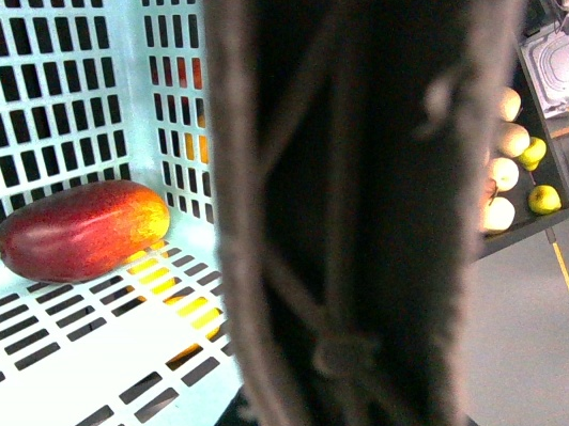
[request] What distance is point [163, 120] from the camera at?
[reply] 300 millimetres
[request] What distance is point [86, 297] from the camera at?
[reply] 269 millimetres
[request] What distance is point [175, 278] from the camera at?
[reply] 286 millimetres
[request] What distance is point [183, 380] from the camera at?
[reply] 221 millimetres
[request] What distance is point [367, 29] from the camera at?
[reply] 57 millimetres
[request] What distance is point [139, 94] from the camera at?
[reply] 301 millimetres
